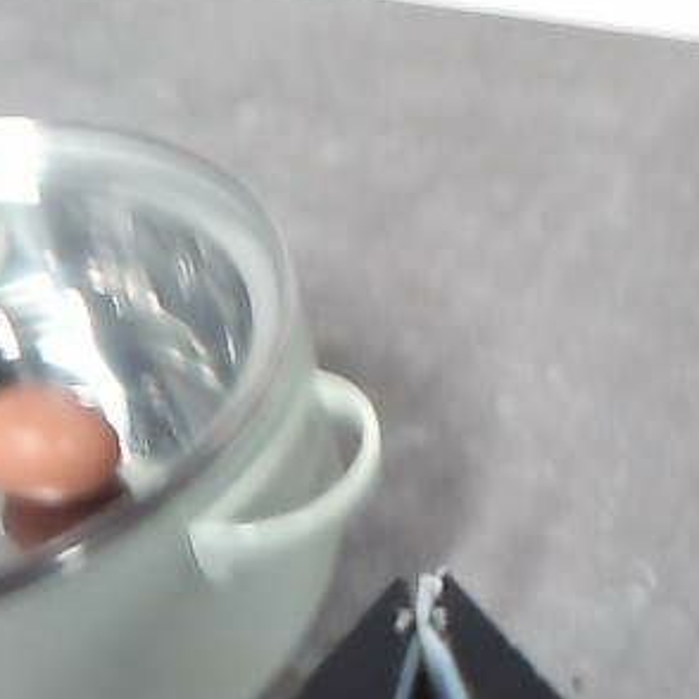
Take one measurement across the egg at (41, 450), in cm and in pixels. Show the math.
True size: about 4.2 cm
Edge pixels: (41, 383), (41, 502)
Size in pixels = 502 - 383 = 119 px
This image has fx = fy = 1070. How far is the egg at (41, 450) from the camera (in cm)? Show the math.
Depth = focal length * true size / size in pixels = 1070 * 4.2 / 119 = 37.8 cm
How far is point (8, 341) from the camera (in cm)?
43.1
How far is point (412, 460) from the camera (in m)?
0.47
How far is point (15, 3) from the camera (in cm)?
85.1
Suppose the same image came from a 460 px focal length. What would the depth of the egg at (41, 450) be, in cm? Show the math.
Depth = focal length * true size / size in pixels = 460 * 4.2 / 119 = 16.2 cm
